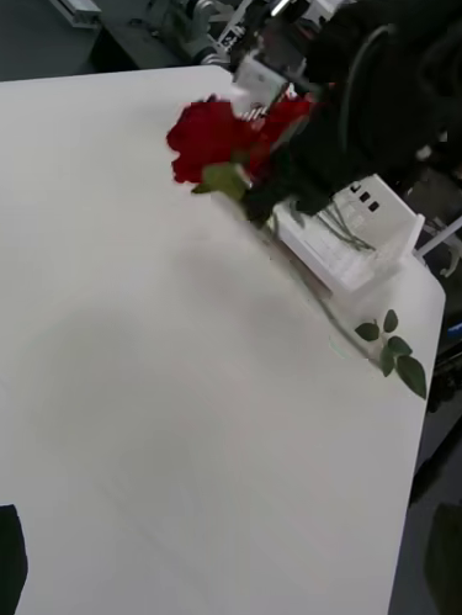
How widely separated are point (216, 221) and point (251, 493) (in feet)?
1.25

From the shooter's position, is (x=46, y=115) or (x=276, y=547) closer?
(x=276, y=547)

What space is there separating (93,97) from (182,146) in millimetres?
347

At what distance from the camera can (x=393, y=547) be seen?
539 millimetres

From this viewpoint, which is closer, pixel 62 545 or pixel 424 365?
pixel 62 545

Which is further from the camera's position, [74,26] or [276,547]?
[74,26]

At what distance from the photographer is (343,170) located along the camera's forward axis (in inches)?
14.80

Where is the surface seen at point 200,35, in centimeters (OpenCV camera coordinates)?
(-14.0, -123.8, 211.5)

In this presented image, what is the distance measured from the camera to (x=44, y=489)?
362 millimetres

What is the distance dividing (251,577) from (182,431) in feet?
0.44

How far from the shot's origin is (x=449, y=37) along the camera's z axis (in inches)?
12.28

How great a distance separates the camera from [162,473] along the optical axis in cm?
42.5

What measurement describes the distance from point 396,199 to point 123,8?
8.763 ft

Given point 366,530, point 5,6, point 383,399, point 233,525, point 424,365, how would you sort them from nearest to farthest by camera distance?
1. point 233,525
2. point 366,530
3. point 383,399
4. point 424,365
5. point 5,6

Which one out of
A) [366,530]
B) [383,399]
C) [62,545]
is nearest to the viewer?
[62,545]

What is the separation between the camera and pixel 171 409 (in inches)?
18.43

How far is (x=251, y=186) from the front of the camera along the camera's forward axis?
1.410 feet

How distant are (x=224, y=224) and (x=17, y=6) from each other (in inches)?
85.04

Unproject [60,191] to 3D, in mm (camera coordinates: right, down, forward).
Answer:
(-195, -134, 547)

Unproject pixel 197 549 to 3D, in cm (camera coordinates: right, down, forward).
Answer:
(-2.7, 19.8, 40.6)

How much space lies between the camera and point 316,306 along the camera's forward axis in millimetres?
723

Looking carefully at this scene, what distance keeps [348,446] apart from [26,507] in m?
0.37

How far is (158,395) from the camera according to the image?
0.47 meters
